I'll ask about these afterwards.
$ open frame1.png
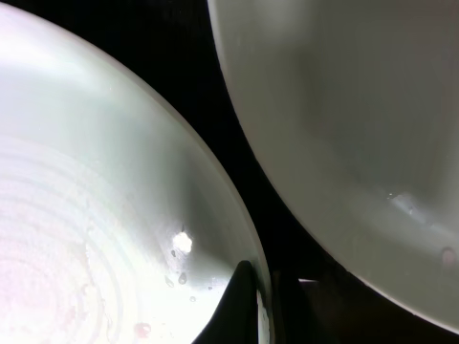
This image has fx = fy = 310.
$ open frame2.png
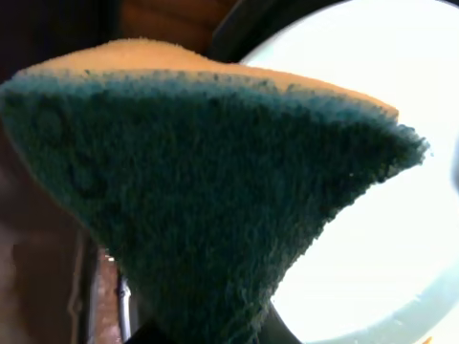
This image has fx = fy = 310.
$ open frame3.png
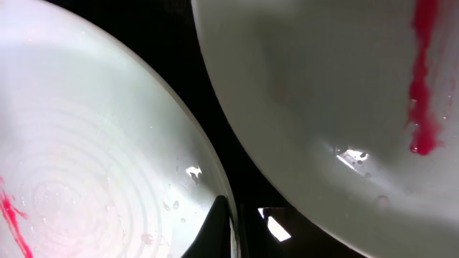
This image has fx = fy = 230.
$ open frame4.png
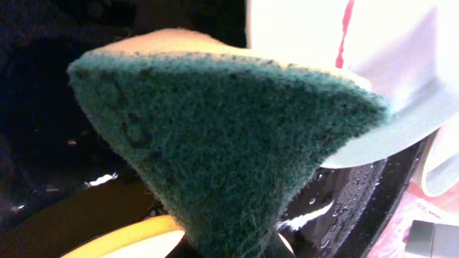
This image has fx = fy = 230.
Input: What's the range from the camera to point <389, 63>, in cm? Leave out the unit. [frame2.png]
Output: 12.8
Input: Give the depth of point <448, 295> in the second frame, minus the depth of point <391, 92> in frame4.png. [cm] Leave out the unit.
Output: 3.6
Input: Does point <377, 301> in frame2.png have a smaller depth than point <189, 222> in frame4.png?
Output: No.
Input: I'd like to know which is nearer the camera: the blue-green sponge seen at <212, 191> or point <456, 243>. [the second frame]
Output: blue-green sponge seen at <212, 191>
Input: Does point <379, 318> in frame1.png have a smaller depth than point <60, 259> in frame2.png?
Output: Yes.
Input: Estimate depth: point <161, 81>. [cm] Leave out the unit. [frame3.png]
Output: 9.0
